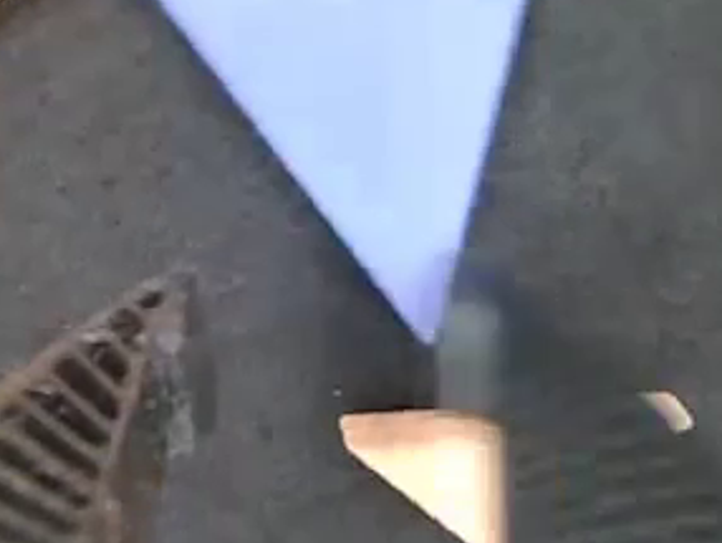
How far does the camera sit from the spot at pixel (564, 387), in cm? 10.9 cm from the camera.
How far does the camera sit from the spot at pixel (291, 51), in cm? That's 13.5 cm.
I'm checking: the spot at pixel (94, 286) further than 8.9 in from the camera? no
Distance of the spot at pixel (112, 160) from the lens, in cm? Somewhere near 14.3 cm.
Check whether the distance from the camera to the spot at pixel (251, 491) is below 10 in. yes
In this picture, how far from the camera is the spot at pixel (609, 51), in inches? 5.8 in, roughly.
